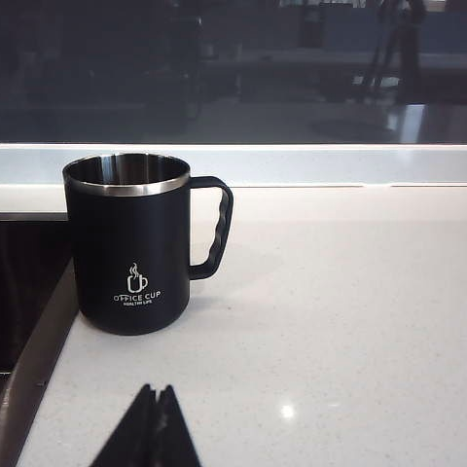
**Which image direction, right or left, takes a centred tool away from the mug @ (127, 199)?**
right

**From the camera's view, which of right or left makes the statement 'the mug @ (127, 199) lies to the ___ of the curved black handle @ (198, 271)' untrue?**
right

